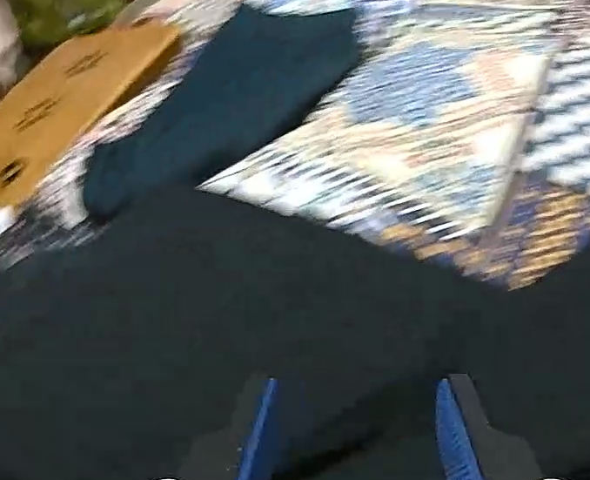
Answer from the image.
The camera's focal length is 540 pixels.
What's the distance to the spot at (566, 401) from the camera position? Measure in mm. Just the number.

216

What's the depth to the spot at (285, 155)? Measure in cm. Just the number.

37.2

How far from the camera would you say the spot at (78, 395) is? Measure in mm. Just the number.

252

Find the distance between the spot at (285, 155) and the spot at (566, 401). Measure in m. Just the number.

0.242

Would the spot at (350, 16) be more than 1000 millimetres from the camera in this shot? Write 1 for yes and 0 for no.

0

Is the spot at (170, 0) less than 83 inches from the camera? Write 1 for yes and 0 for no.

1

